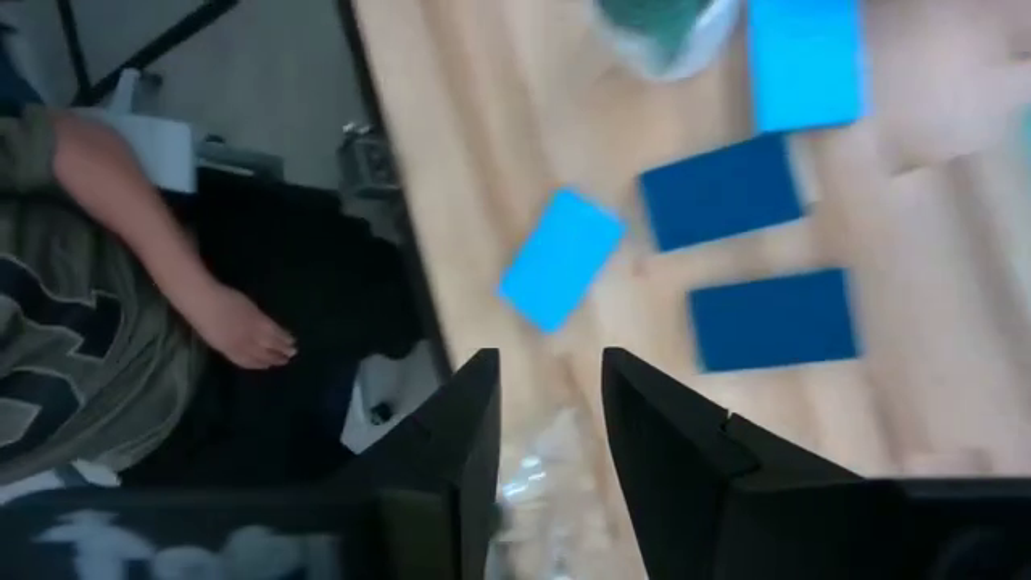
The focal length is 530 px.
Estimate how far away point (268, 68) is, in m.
1.662
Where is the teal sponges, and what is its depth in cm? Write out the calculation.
Position in the image: (774, 318)
Edges: (765, 279), (777, 366)
Apparent size = √((777 − 765)² + (366 − 279)²) = 88 px
Real size ≈ 6.3 cm
Depth = focal length × real size ÷ apparent size = 530 × 6.3 ÷ 88 = 37.9 cm
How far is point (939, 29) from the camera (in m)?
0.335
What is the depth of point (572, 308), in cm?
43.4
